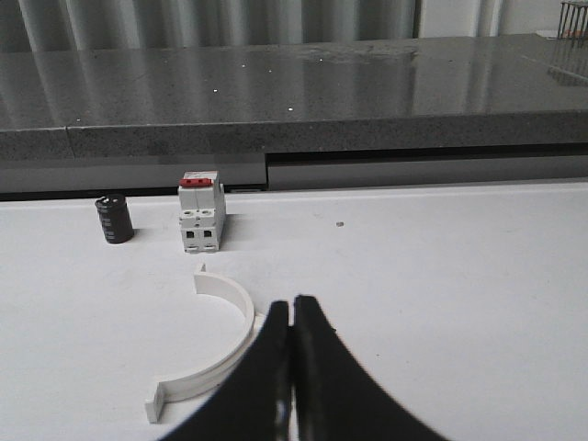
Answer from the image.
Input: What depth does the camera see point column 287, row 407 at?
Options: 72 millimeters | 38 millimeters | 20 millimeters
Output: 72 millimeters
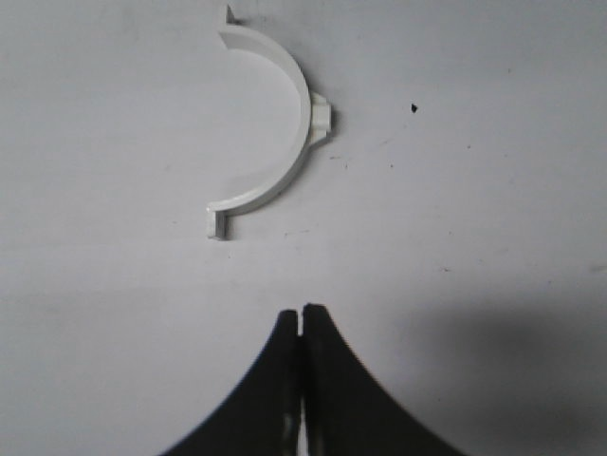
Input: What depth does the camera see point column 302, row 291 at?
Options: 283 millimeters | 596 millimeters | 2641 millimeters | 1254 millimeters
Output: 283 millimeters
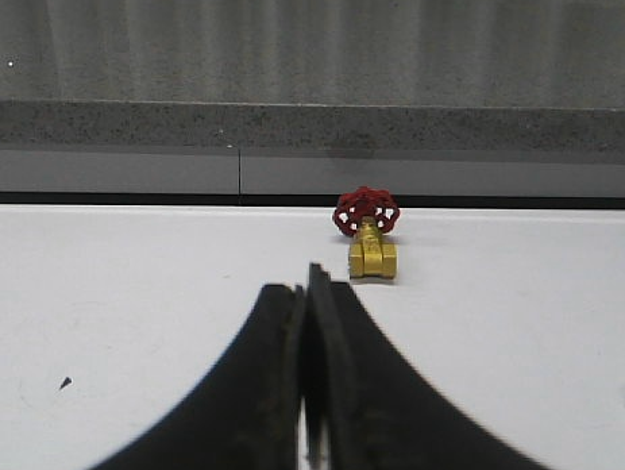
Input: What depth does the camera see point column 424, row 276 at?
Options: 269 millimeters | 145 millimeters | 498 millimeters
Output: 498 millimeters
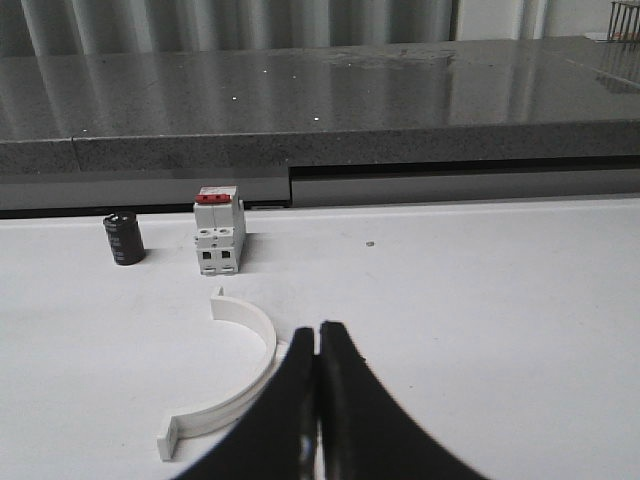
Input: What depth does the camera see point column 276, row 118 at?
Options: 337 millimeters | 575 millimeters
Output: 575 millimeters
